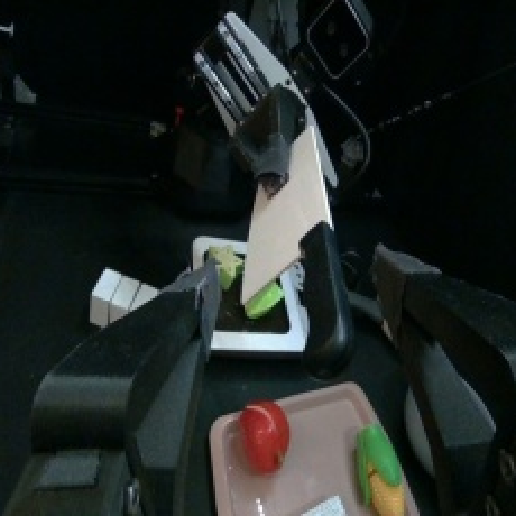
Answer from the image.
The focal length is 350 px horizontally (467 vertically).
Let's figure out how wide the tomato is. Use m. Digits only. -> 0.047
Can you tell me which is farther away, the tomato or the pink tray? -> pink tray
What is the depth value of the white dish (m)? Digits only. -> 0.423
